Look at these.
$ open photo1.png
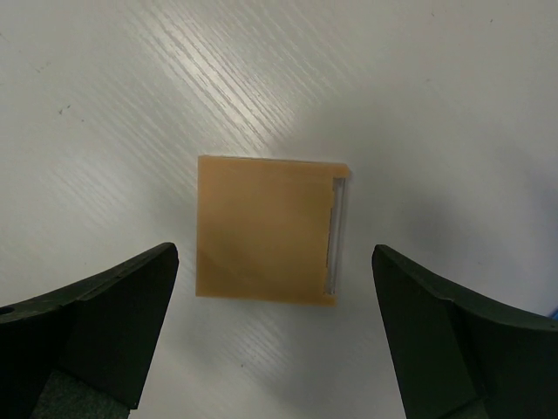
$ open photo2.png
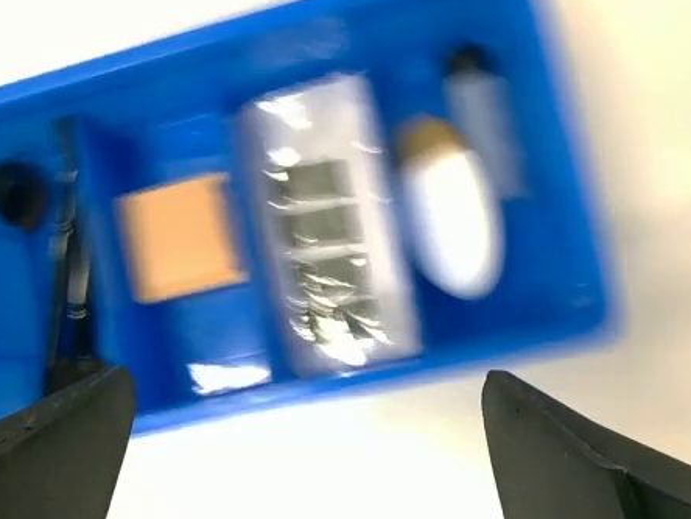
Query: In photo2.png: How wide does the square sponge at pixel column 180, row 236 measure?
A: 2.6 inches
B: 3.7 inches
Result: A
